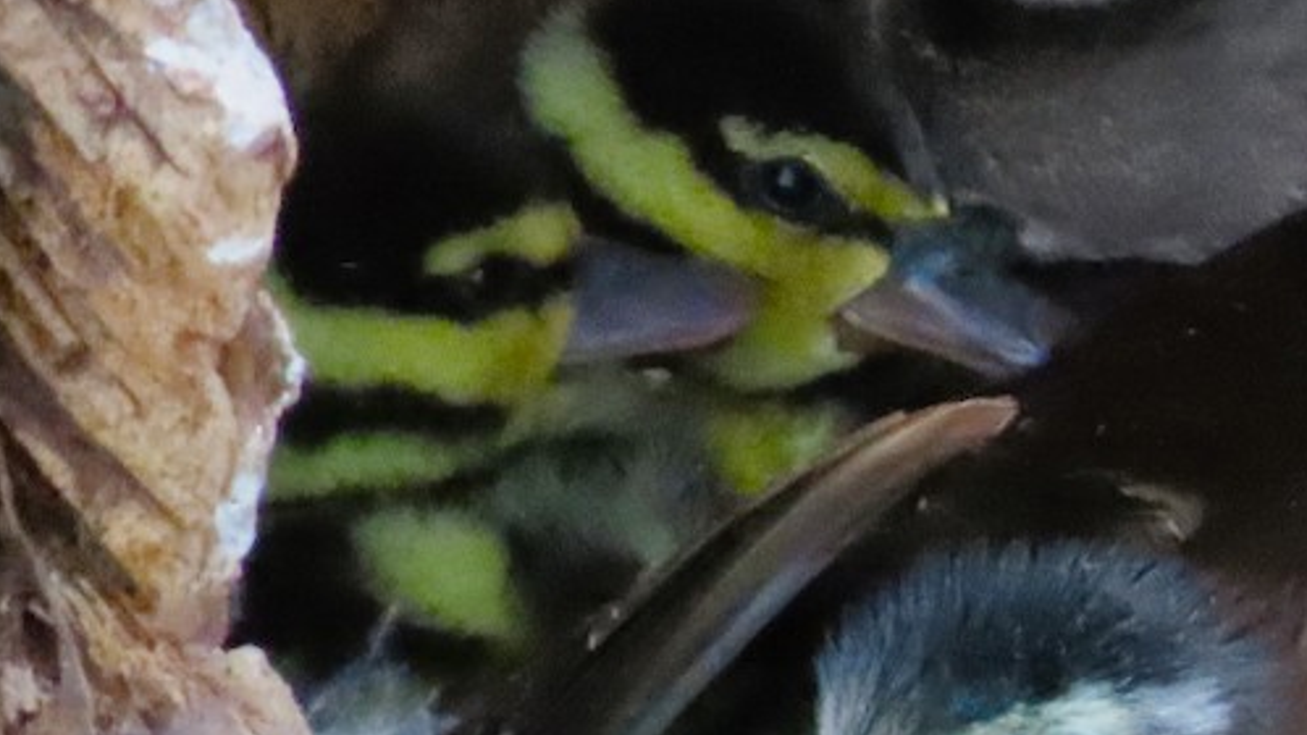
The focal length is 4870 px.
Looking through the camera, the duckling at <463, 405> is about 36 cm away.
